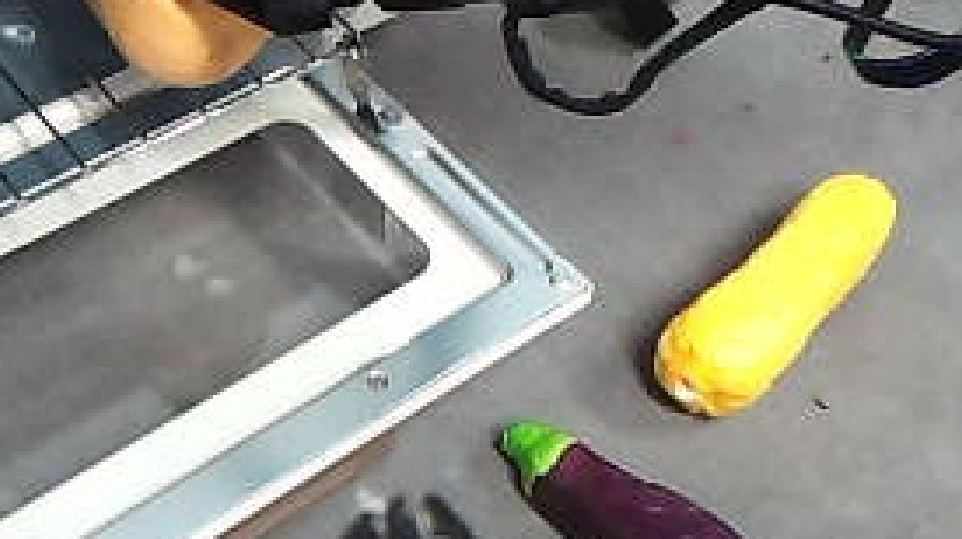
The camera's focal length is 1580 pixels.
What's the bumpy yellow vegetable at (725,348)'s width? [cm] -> 3.2 cm
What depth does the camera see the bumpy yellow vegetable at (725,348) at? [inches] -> 21.1 in
